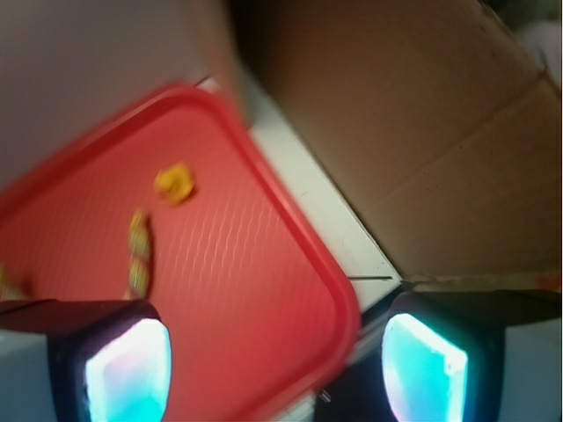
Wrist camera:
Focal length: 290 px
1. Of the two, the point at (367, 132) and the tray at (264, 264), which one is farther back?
The tray at (264, 264) is further.
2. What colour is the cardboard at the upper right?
The cardboard is brown.
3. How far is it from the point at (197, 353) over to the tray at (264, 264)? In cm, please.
roughly 9.6 cm
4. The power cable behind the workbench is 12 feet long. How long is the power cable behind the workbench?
The power cable is 12 feet long.
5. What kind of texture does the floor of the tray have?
Fine parallel ridges
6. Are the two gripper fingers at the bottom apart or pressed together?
Apart
